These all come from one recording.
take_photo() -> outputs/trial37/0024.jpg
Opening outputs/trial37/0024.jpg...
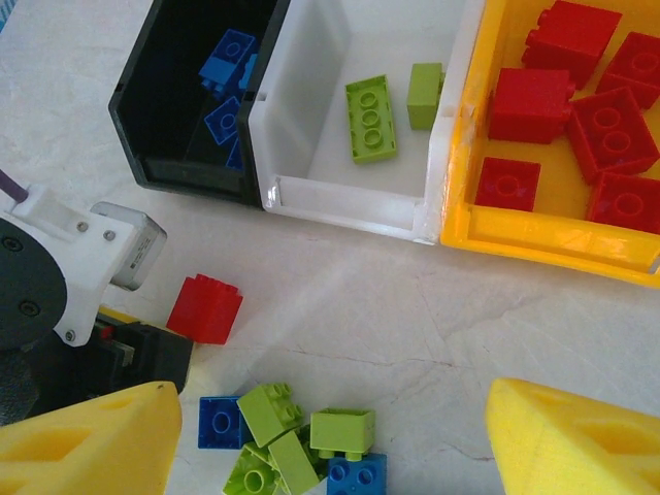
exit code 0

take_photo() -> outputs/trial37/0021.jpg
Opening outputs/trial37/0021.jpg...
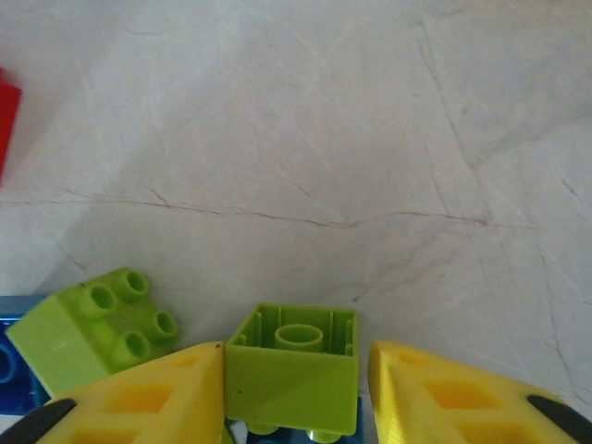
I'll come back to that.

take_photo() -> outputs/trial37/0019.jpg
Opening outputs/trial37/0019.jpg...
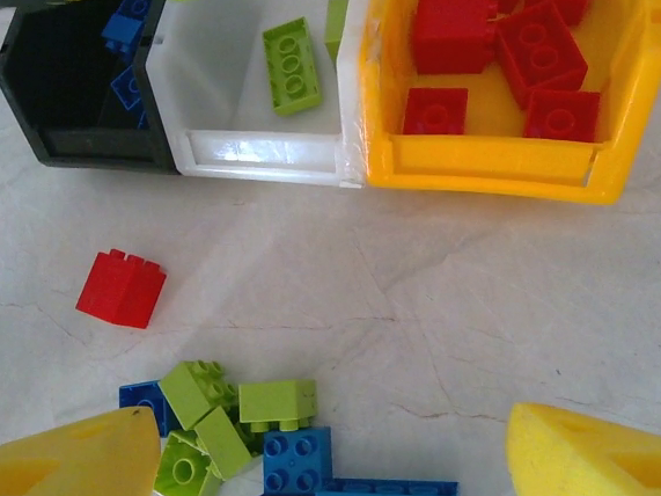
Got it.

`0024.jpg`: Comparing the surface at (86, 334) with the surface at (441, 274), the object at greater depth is the surface at (441, 274).
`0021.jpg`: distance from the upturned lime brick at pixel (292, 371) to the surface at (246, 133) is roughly 6.9 centimeters
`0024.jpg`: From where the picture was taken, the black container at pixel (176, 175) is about 30.9 centimeters away.
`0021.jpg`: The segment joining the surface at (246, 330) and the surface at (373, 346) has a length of 3.4 centimeters.
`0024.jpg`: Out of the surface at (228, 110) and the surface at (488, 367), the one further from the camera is the surface at (228, 110).
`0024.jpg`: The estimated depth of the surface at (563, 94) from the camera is 23.5 centimeters.
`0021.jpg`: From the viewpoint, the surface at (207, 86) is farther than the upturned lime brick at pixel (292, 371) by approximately 2.8 centimeters.
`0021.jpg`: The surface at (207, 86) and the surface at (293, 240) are 5.4 centimeters apart.
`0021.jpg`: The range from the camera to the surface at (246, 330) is 9.9 centimeters.
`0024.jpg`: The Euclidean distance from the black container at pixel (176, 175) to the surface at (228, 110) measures 6.9 centimeters.
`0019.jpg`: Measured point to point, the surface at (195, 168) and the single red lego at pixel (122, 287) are 8.5 centimeters apart.
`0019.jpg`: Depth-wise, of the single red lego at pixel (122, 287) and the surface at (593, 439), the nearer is the surface at (593, 439).
